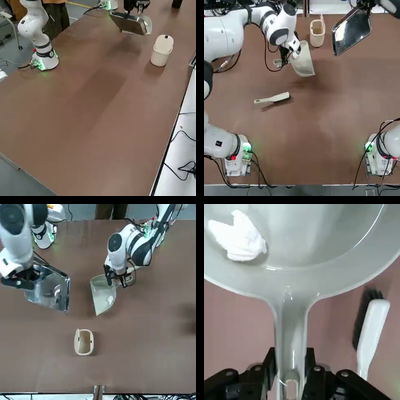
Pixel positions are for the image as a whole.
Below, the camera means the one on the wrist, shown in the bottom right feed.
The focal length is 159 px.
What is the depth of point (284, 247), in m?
0.18
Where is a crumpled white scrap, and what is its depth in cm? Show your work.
Location: (239, 237)
Endpoints: (222, 247), (253, 225)
Apparent size = sqrt((253 - 222)^2 + (247 - 225)^2) = 38 px
Actual size: about 4.0 cm
Depth = focal length * actual size / apparent size = 159 * 4.0 / 38 = 16.7 cm
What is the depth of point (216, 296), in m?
0.35
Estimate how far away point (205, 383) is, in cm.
9.3
